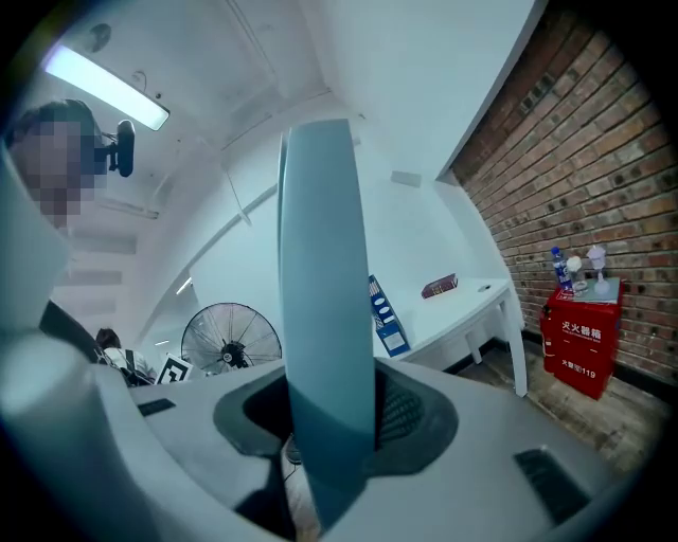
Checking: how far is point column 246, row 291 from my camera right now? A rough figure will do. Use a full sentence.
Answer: Point column 246, row 291 is at a depth of 130 centimeters.
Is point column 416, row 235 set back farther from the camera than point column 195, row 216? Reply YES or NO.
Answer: NO.
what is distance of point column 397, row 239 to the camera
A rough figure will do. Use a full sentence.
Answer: In camera coordinates, point column 397, row 239 has a depth of 111 centimeters.
